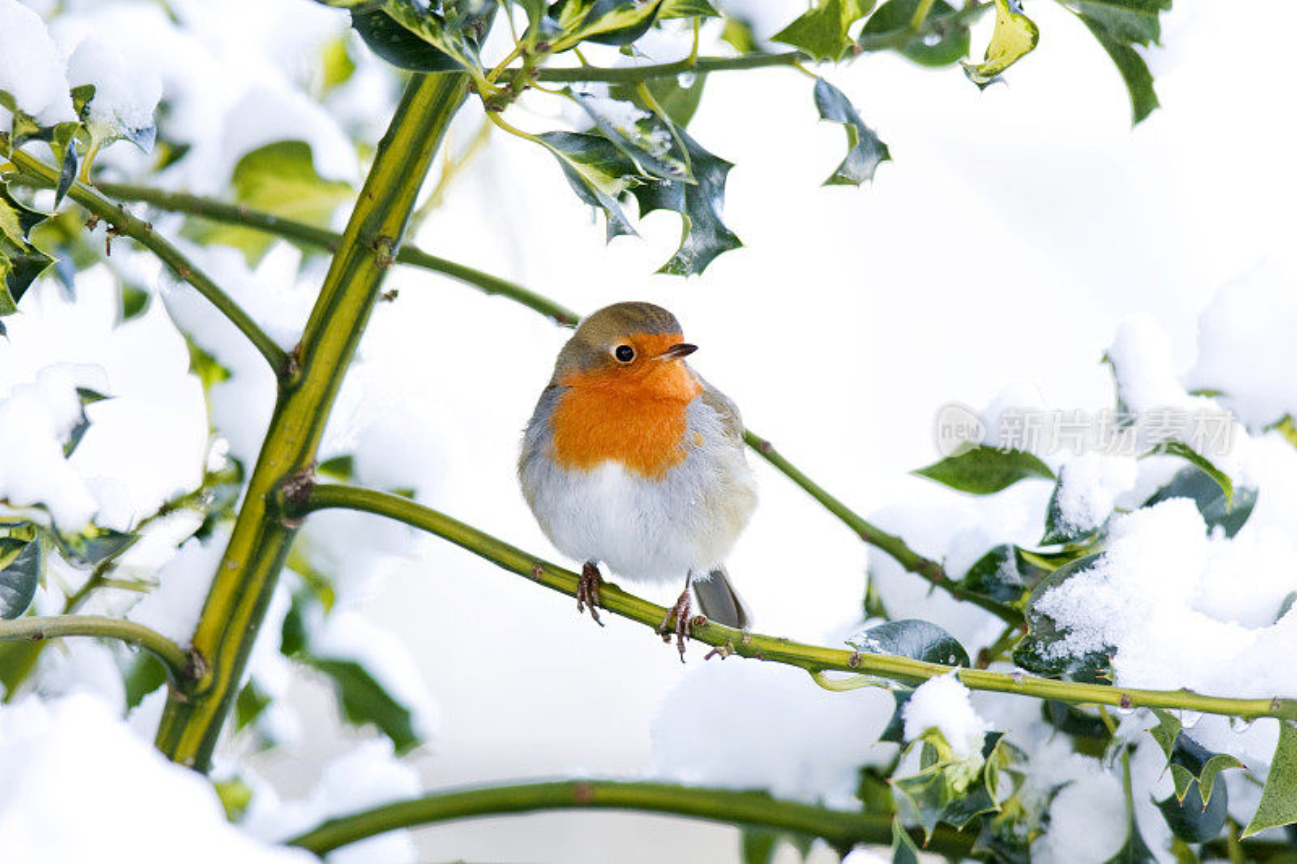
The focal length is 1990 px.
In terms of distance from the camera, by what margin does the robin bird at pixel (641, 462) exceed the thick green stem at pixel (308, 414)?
171 mm.
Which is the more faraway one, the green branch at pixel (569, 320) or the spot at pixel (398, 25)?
The green branch at pixel (569, 320).
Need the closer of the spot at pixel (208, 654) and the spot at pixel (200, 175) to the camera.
The spot at pixel (208, 654).
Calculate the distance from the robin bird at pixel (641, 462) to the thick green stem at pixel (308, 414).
194 mm.
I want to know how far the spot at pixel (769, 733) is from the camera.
628 mm.
